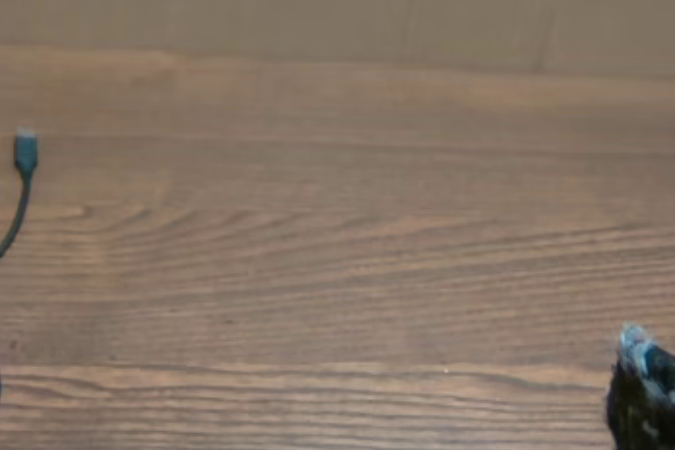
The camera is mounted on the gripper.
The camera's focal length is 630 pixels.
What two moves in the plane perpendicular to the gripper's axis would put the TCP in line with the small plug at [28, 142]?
It's 189 mm to the left and 112 mm down in the gripper's frame.

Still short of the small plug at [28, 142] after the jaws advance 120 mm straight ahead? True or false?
true

